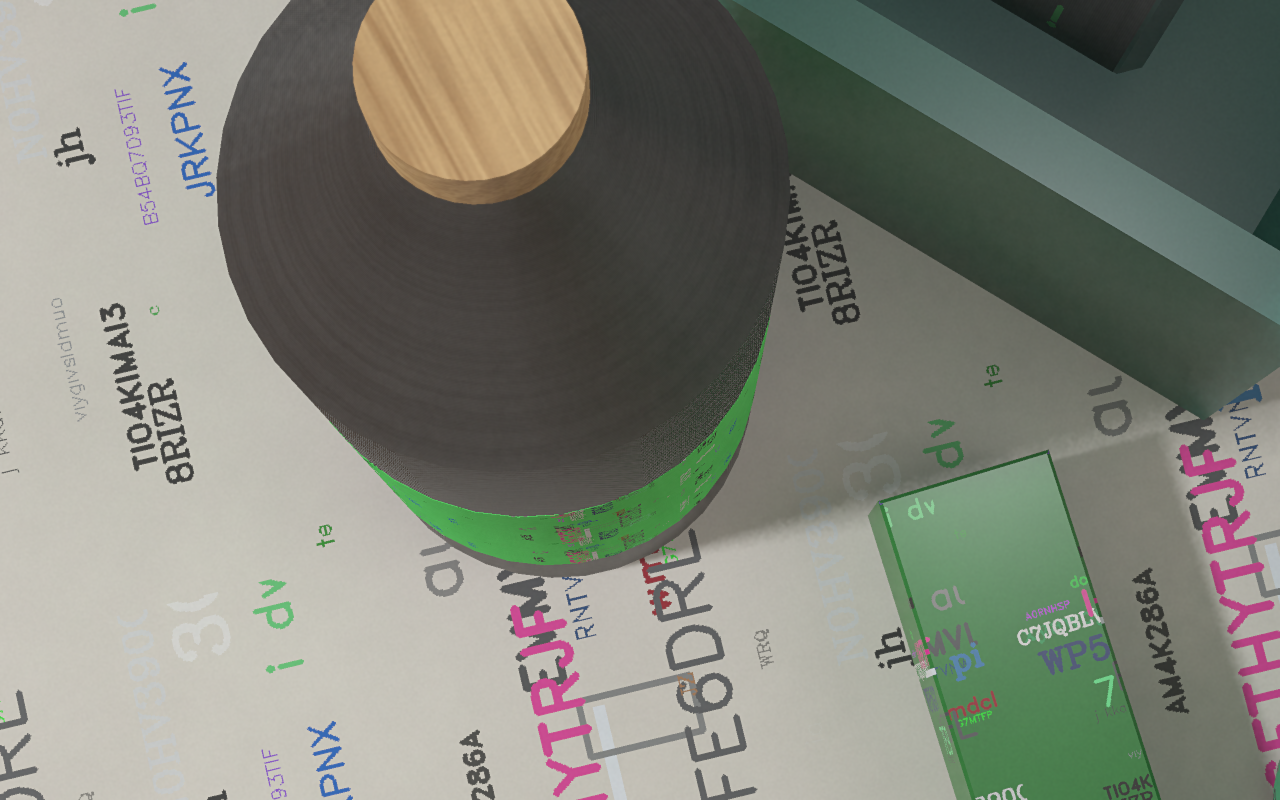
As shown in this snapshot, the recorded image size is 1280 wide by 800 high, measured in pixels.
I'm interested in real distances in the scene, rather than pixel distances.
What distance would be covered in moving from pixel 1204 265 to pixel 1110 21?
9.1 centimetres

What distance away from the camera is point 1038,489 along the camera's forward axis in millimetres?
664

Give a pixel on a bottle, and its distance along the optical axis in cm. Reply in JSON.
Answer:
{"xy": [515, 256], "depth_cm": 42.6}

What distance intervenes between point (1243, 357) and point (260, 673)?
0.230 metres

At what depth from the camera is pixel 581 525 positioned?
57.4 centimetres

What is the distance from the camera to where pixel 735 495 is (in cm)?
70.1

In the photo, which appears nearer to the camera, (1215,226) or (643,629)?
(1215,226)

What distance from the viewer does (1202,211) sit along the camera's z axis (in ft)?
1.924

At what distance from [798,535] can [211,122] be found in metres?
0.165

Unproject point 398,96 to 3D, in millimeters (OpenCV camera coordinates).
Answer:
(-31, -39, 396)

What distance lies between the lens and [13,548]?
701 millimetres

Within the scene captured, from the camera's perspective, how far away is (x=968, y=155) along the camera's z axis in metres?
0.600

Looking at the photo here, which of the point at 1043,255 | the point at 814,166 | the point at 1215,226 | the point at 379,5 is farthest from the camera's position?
the point at 814,166

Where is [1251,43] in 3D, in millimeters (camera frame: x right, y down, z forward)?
(140, -82, 710)

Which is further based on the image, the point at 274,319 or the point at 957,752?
the point at 957,752

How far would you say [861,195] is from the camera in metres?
0.689

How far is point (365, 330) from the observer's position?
0.448m
